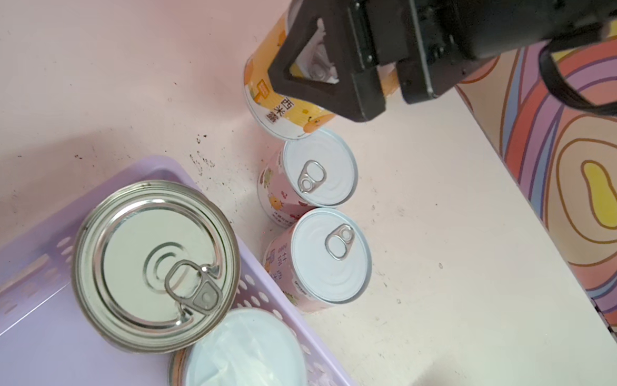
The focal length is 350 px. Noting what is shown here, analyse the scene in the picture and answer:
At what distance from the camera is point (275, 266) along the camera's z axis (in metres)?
0.29

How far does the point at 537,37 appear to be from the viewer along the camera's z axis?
0.562 feet

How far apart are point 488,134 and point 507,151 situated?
0.04 metres

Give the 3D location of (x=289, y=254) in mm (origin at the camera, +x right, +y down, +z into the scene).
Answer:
(-16, 44, 270)

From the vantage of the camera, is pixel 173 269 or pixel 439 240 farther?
pixel 439 240

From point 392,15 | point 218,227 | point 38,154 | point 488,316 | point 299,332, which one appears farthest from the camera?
point 488,316

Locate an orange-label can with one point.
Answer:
[272, 99]

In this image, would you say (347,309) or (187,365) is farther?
(347,309)

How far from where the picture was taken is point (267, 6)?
1.472ft

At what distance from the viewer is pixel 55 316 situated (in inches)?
8.73

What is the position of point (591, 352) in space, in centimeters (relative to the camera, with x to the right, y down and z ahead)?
(34.5, 18.8, 49.4)

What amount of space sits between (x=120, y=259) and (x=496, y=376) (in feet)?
1.33

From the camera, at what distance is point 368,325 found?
0.35 m

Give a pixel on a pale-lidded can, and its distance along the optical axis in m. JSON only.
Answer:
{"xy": [245, 379], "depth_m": 0.193}

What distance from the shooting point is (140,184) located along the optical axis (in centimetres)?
17.8

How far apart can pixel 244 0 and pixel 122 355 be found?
38.7 cm

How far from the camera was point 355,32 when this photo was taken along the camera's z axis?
0.18 m

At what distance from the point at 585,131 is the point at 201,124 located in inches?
20.22

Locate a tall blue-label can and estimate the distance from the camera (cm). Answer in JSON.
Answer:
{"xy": [156, 265], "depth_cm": 17.2}

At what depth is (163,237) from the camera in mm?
178
